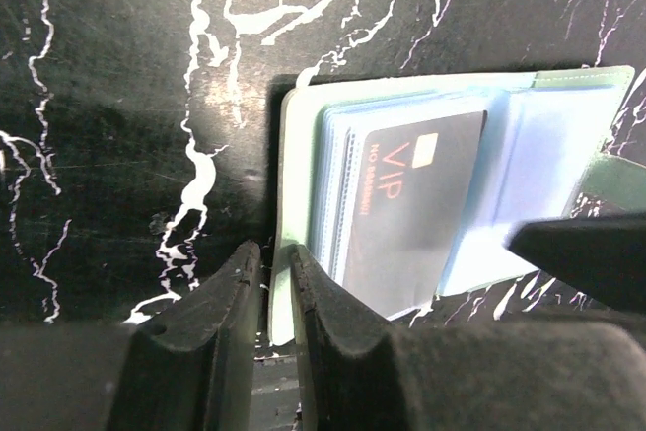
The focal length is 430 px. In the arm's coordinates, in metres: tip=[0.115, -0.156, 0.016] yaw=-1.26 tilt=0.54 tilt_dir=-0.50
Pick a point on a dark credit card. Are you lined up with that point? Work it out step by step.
Dark credit card: at (418, 155)
Spot straight below the gripper: (272, 248)
Offset right in the image ≈ 0.045 m
Offset up in the image ≈ 0.034 m
Image right, in the arm's axes = (cos(yaw), sin(yaw)) = (cos(-1.26), sin(-1.26)) = (0.306, -0.952)
Image up, in the arm's axes = (-sin(yaw), cos(yaw)) = (0.952, 0.306)
Move = offset right × image right + offset up × image up = 0.045 × (0.306, -0.952) + 0.034 × (0.952, 0.306) = (0.046, -0.032) m
Target = tip + move = (0.115, -0.156) + (0.046, -0.032) = (0.161, -0.188) m
Distance to move = √(0.046² + (-0.032)²) = 0.056 m
Lined up (within 0.02 m)? 0.056 ≥ 0.02, so no
